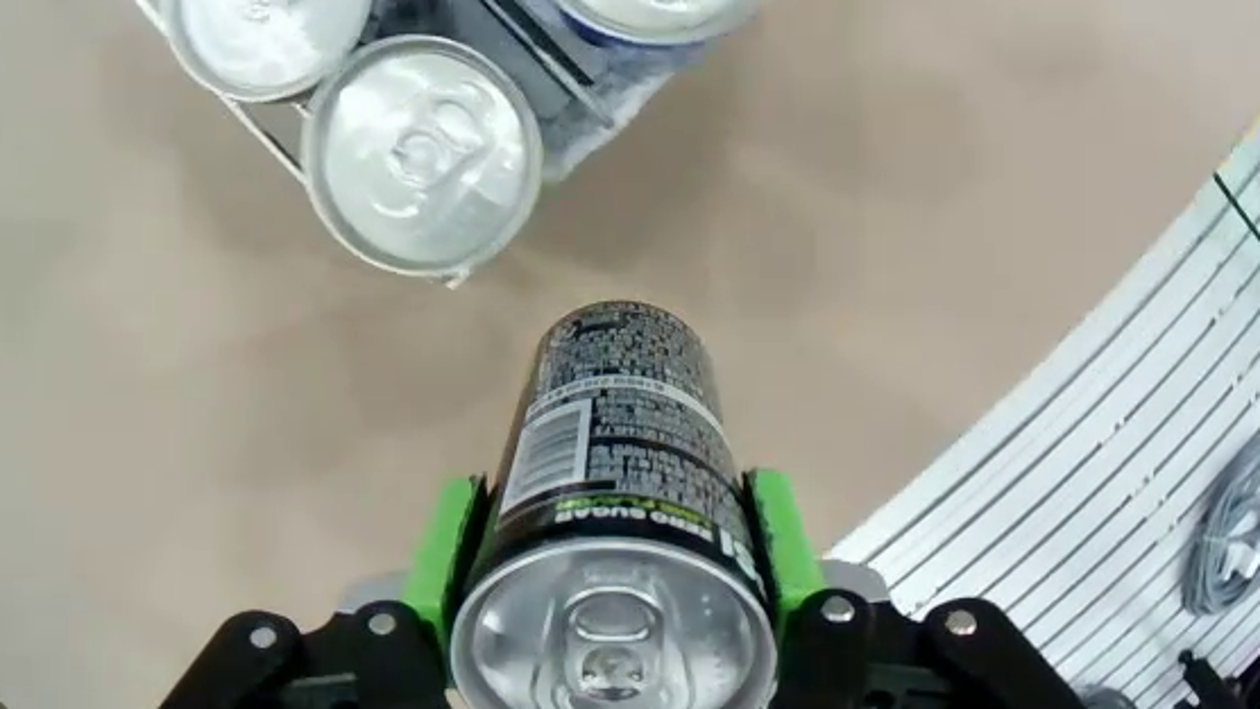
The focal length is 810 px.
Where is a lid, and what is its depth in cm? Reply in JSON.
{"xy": [420, 139], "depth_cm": 17.2}
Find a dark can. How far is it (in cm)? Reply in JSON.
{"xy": [610, 644], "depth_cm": 10.7}
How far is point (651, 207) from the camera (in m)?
0.30
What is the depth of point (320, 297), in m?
0.30
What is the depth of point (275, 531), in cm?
32.5
